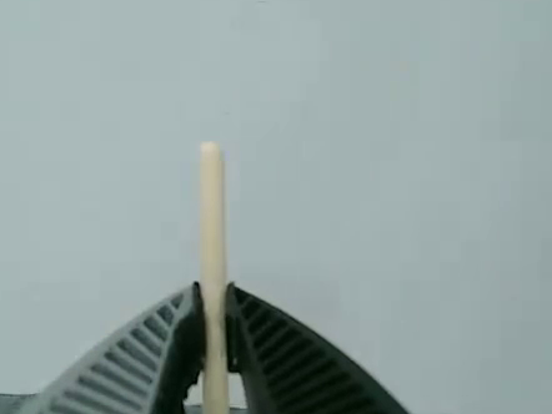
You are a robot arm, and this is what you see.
**Question:** What depth would a depth sensor at the camera report for the spot at pixel (478, 33)? Roughly is fine.
**Answer:** 36 cm

**Question:** depth of the spot at pixel (177, 263)
Roughly is fine.
**Answer:** 39 cm

**Question:** How far back from the lens is the spot at pixel (422, 241)? Roughly is fine.
**Answer:** 41 cm

